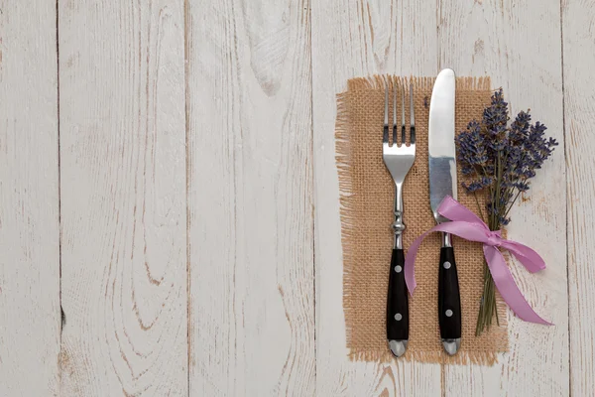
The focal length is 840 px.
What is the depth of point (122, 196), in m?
0.669
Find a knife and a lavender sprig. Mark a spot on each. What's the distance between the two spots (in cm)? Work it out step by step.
Knife: at (436, 196), depth ≈ 64.9 cm
Lavender sprig: at (500, 172), depth ≈ 63.2 cm
Gap in the image plane ≈ 4.8 cm
Depth gap = 64.9 - 63.2 = 1.7 cm
Straight-line distance = √(gap in the image plane² + depth gap²) = √(4.8² + 1.7²) = 5.1 cm
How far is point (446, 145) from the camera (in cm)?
65.1
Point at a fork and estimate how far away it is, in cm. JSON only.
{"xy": [398, 174], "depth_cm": 65.3}
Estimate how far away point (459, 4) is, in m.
0.673
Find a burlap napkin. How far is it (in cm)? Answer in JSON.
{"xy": [416, 217], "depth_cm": 65.7}
